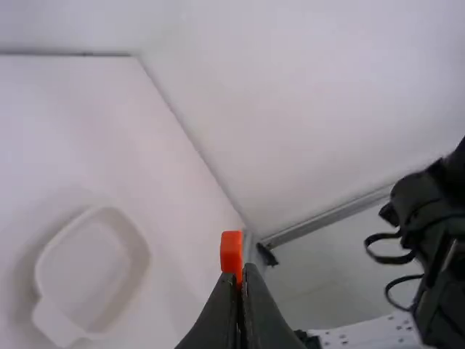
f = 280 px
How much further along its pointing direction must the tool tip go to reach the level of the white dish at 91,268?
In the gripper's forward direction, the gap from the tips to the white dish at 91,268 measures 247mm.
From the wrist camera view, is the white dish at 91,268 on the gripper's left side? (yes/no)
Yes
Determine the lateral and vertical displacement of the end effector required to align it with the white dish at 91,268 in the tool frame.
Aligning the claw with the white dish at 91,268 in the gripper frame takes 221mm left and 235mm down.
